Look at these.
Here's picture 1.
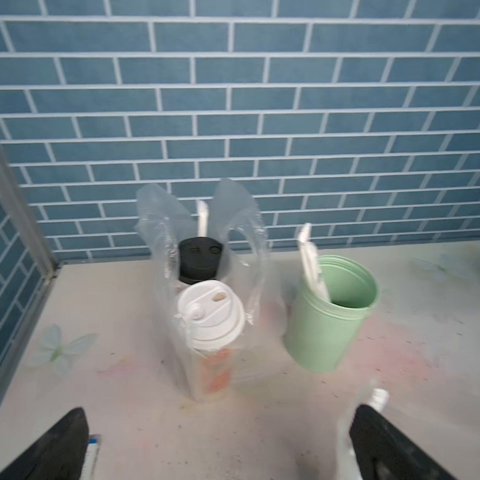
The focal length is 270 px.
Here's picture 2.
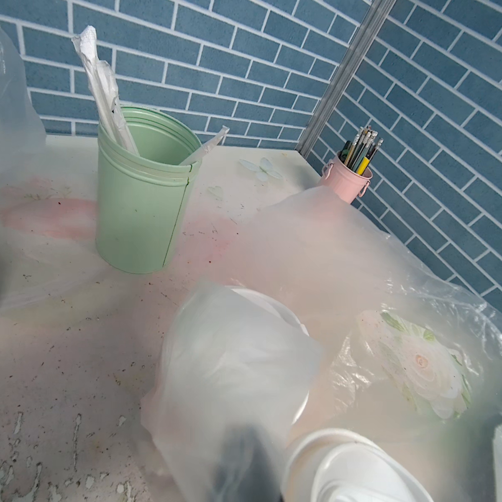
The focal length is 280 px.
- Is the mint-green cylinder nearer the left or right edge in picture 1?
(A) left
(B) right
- B
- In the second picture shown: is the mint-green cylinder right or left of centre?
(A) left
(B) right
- A
